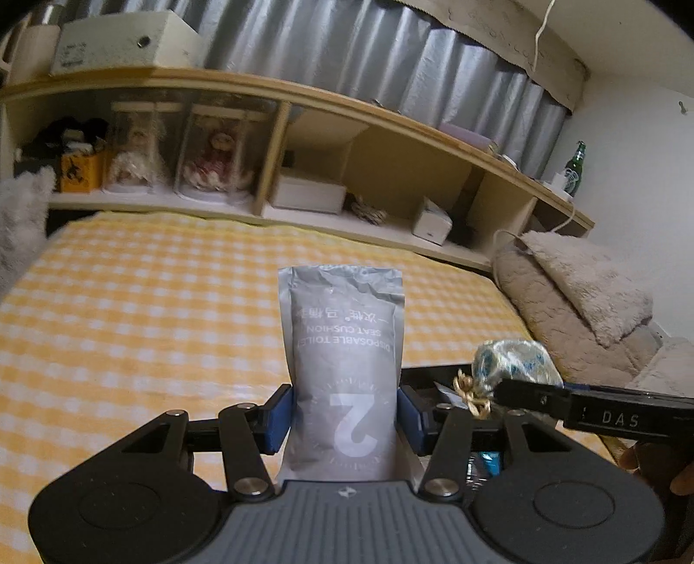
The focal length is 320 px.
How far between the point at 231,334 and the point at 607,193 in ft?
4.022

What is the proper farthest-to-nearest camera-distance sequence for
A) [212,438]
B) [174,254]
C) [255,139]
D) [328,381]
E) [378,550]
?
[255,139] > [174,254] > [328,381] > [212,438] > [378,550]

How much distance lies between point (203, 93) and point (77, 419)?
0.644 meters

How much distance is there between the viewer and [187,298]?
42.1cm

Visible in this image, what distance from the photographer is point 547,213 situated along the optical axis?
0.927 m

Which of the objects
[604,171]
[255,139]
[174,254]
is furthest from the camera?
[604,171]

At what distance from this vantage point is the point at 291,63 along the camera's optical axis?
0.686m

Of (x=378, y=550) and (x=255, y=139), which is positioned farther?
(x=255, y=139)

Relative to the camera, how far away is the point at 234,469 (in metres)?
0.065

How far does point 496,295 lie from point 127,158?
3.140 ft

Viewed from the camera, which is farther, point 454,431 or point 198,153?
point 198,153

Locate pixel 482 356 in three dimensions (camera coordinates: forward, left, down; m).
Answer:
(0.207, -0.094, 0.028)

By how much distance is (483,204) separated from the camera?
3.144 ft

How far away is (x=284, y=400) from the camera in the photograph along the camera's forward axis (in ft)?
0.393

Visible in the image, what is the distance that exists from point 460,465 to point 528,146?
1.343 metres

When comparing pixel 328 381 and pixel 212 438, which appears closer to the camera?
pixel 212 438

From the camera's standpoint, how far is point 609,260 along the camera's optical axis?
640 millimetres

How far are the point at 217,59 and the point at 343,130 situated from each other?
0.442 metres

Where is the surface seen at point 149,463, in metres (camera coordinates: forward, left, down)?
(0.061, 0.047, 0.035)

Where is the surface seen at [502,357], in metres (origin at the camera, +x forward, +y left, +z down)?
(0.200, -0.105, 0.028)

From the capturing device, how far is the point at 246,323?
0.430 meters

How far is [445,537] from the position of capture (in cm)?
4.6

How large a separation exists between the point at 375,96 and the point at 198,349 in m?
0.844
